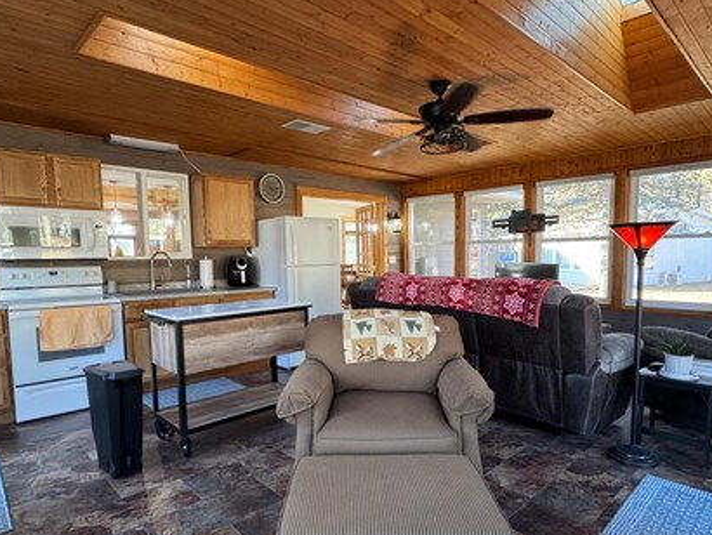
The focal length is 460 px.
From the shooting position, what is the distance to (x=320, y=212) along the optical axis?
999 cm

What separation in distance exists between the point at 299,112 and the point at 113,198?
2.22 metres

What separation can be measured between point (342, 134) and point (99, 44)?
2.30 metres

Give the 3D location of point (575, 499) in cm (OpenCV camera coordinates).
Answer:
(116, 123, 231)

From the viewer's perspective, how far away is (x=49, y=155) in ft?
13.6

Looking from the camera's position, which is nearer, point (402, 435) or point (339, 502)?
point (339, 502)

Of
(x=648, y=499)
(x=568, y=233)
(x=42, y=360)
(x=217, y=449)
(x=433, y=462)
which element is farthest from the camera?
(x=568, y=233)

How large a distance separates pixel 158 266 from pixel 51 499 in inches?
117

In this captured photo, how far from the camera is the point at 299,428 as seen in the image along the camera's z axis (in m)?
2.15

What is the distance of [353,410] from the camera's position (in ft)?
7.44

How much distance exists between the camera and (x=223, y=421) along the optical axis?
10.1 ft

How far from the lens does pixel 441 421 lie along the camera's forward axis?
2.17 meters

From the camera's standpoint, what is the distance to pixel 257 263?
5711 mm

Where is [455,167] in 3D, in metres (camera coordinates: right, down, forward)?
(1.43, -1.40, 6.62)

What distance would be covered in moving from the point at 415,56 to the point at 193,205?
3.28 metres

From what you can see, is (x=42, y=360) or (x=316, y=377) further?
(x=42, y=360)

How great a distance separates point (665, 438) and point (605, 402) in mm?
476

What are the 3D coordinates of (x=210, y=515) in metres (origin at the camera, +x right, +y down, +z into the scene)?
(-0.73, 1.26, 2.26)

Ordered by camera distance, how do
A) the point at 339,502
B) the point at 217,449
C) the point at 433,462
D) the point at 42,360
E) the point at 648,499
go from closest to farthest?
the point at 339,502 < the point at 433,462 < the point at 648,499 < the point at 217,449 < the point at 42,360

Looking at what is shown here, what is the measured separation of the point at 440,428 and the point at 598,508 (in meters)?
0.98

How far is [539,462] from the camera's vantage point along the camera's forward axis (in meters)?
2.74

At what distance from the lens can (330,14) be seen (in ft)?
8.28

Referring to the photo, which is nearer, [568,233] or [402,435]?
[402,435]
